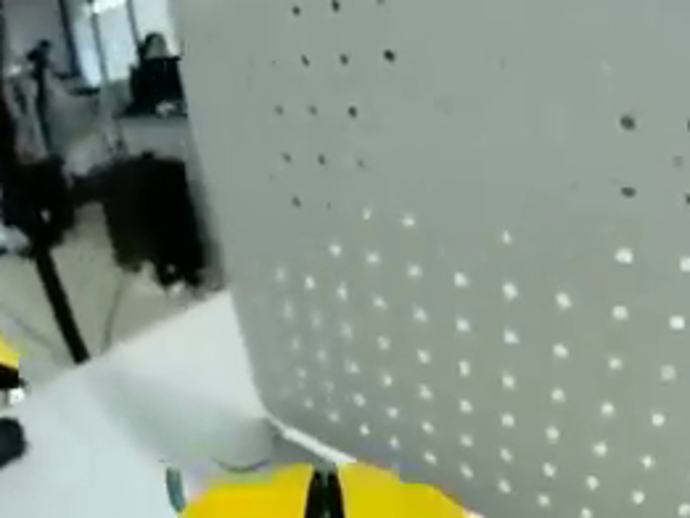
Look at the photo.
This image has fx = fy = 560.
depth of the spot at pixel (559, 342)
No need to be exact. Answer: Roughly 24 centimeters from the viewpoint.
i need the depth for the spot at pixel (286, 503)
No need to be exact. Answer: It's about 9 centimeters away.
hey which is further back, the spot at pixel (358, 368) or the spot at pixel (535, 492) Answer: It's the spot at pixel (358, 368).
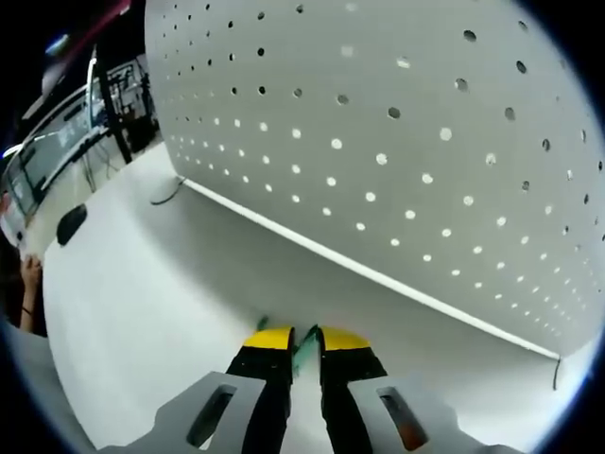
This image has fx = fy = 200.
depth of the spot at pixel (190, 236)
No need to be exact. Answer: Roughly 18 centimeters from the viewpoint.
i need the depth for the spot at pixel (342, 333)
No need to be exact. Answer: It's about 10 centimeters away.
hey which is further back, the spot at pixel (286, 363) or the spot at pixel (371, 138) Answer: It's the spot at pixel (371, 138).
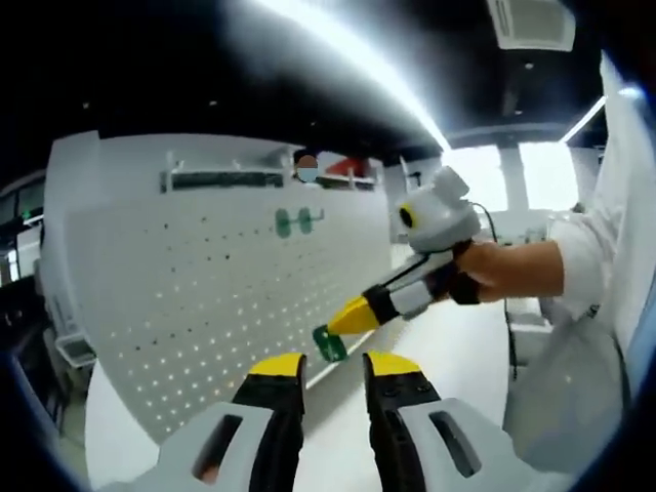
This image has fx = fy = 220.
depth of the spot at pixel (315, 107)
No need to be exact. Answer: Roughly 272 centimeters from the viewpoint.
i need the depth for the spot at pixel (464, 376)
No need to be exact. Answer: It's about 31 centimeters away.
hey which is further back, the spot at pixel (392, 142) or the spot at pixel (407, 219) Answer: It's the spot at pixel (392, 142).
